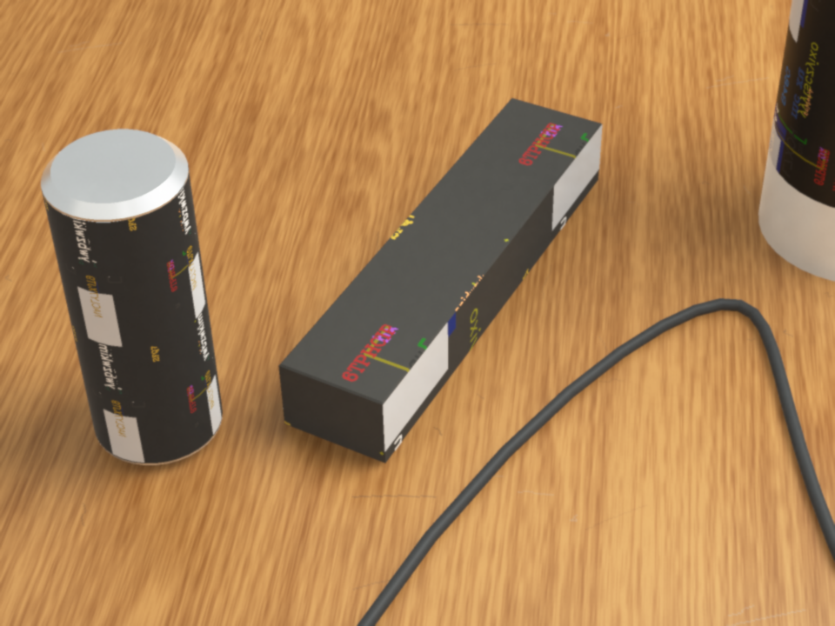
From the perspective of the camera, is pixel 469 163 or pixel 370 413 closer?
pixel 370 413

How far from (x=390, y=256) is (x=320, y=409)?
0.083m

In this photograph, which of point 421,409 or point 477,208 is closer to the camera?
point 421,409

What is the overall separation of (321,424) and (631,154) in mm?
244

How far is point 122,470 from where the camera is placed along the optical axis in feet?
2.113

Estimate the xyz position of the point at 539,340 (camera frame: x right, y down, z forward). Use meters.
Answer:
(0.054, 0.012, 0.698)

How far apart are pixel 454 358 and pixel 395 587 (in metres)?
0.122

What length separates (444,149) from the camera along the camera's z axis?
2.639ft

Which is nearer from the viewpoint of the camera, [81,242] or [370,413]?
[81,242]

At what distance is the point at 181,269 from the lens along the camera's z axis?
58.7cm

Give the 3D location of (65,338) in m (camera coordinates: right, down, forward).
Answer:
(-0.156, 0.011, 0.704)

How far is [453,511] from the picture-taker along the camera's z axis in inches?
24.33

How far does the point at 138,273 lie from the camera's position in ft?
1.886

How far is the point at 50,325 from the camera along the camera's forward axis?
71.0cm

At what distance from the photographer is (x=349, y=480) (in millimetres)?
638

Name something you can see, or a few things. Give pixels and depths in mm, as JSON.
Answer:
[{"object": "box", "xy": [439, 281], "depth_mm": 675}]

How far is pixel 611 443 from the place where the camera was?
25.61 inches

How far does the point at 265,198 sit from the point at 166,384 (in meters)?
0.185
